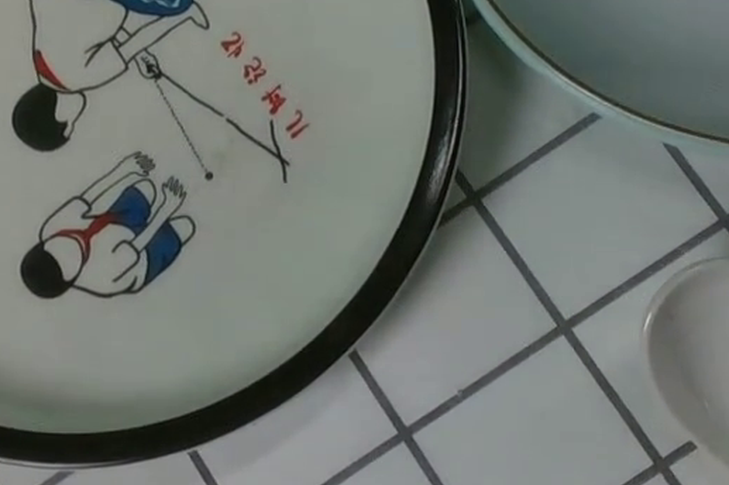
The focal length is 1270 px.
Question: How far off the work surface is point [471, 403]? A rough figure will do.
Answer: 0 centimeters.

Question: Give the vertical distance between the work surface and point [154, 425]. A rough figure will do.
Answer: 2 centimeters.

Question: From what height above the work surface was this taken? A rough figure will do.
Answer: 32 centimeters.

